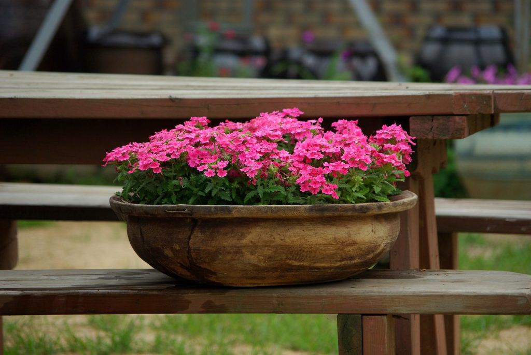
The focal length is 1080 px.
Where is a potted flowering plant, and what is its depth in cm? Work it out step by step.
Position in the image: (263, 199)
Edges: (110, 201), (414, 195)
Span in pixels = √((414 - 110)² + (201 - 195)²) = 304 px
Actual span ≈ 50.1 cm
Distance = focal length · actual span / span in pixels = 1080 · 50.1 / 304 = 178.0 cm
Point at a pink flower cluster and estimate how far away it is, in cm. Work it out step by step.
Position in the image: (271, 151)
Edges: (110, 153), (411, 151)
Span in pixels = √((411 - 110)² + (153 - 151)²) = 301 px
Actual span ≈ 50.7 cm
Distance = focal length · actual span / span in pixels = 1080 · 50.7 / 301 = 181.9 cm
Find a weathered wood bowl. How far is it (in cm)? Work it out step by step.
Position in the image: (263, 240)
Edges: (129, 240), (397, 236)
Span in pixels = √((397 - 129)² + (240 - 236)²) = 268 px
Actual span ≈ 43.3 cm
Distance = focal length · actual span / span in pixels = 1080 · 43.3 / 268 = 174.5 cm
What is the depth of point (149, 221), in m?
1.778
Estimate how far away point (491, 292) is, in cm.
174.5
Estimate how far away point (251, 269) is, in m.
1.750
